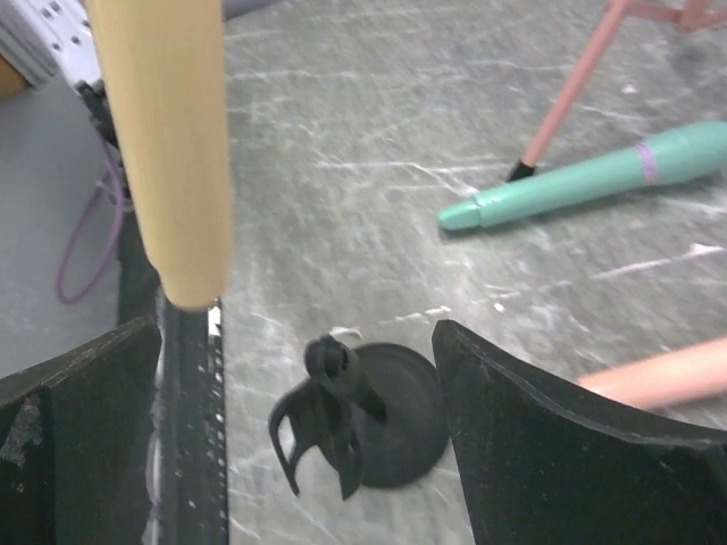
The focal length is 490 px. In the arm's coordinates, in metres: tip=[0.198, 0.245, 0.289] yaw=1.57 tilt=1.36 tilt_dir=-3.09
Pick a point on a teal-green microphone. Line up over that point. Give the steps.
Teal-green microphone: pixel (593, 182)
Going straight down, the gripper lands at: (351, 399)
Gap right in the picture: about 0.185 m
Gap up in the picture: about 0.202 m
Picture right, in the arm's axes = (cos(yaw), sin(yaw)) = (cos(1.57), sin(1.57)) = (0.001, 1.000)
Picture up, in the arm's axes = (-sin(yaw), cos(yaw)) = (-1.000, 0.001)
Move = gap right * picture right + gap up * picture up = 0.185 * (0.001, 1.000) + 0.202 * (-1.000, 0.001) = (-0.202, 0.185) m
Goal = tip + move = (0.198, 0.245) + (-0.202, 0.185) = (-0.004, 0.430) m
Distance to move = sqrt((-0.202)^2 + 0.185^2) = 0.274 m
Lined up already (within 0.02 m)? 0.274 >= 0.02, so no
